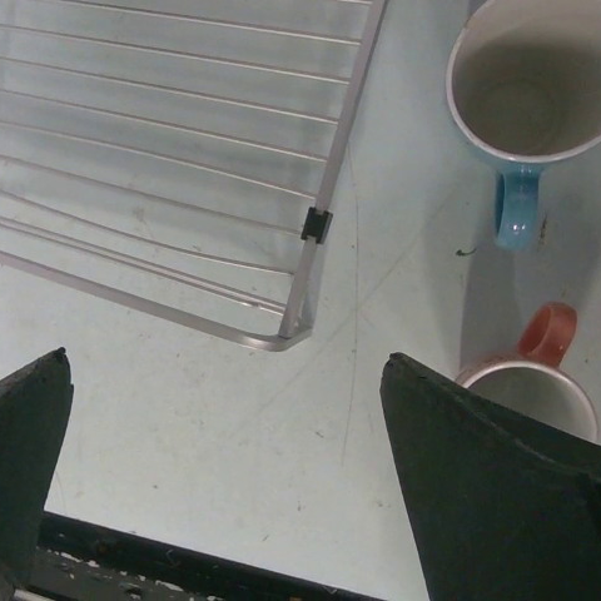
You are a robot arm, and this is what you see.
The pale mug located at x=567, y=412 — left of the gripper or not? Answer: nope
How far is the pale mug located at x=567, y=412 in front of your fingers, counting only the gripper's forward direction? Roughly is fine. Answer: 5 centimeters
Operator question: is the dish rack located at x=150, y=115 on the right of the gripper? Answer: nope
